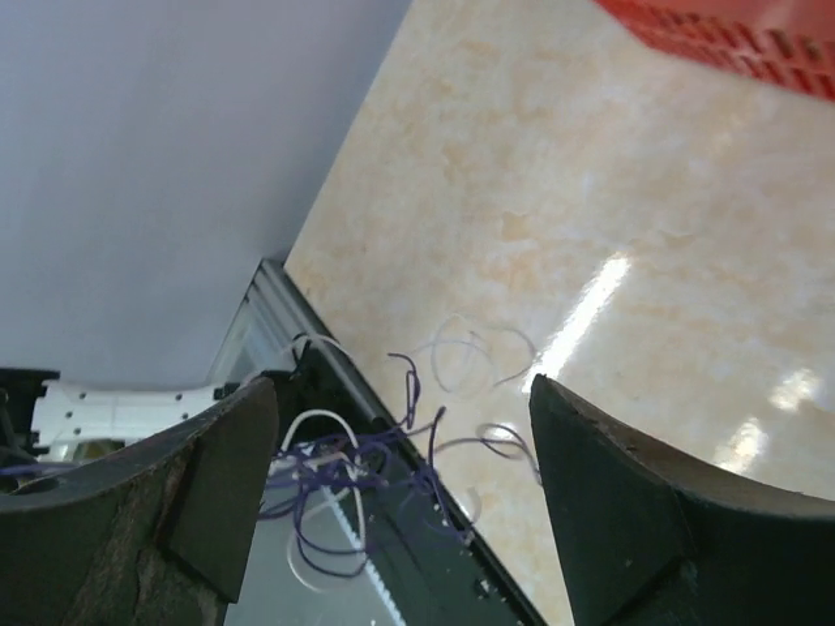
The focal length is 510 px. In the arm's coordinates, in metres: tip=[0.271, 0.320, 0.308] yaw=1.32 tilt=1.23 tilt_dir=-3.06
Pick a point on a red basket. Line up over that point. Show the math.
Red basket: at (778, 42)
Spot straight below the gripper: (690, 414)
Error right in the picture: about 0.092 m
Error up in the picture: about 0.191 m
Picture right, in the arm's axes = (cos(yaw), sin(yaw)) = (cos(1.32), sin(1.32)) = (0.248, 0.969)
Picture up, in the arm's axes = (-sin(yaw), cos(yaw)) = (-0.969, 0.248)
Move = error right * picture right + error up * picture up = 0.092 * (0.248, 0.969) + 0.191 * (-0.969, 0.248) = (-0.162, 0.137) m
New position = tip + move = (0.271, 0.320) + (-0.162, 0.137) = (0.109, 0.457) m
Distance to move = sqrt((-0.162)^2 + 0.137^2) = 0.212 m
Already lined up (within 0.02 m)? 0.212 >= 0.02, so no
